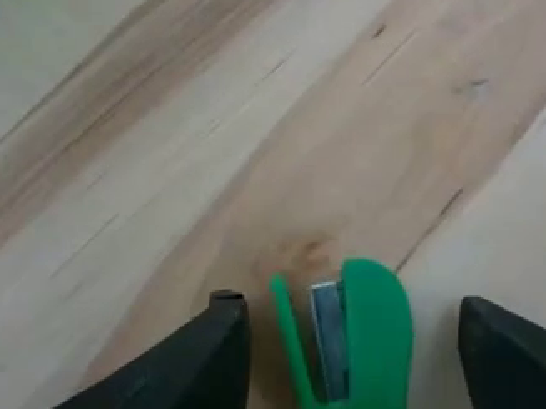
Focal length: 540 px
> Which is nearest the camera out of the small green stapler at column 353, row 369 and the spot at column 57, row 121?
the small green stapler at column 353, row 369
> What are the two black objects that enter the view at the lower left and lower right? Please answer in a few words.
The gripper's fingers
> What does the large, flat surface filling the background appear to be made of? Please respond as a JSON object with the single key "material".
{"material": "wood"}
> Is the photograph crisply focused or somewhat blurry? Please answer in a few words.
Somewhat blurry
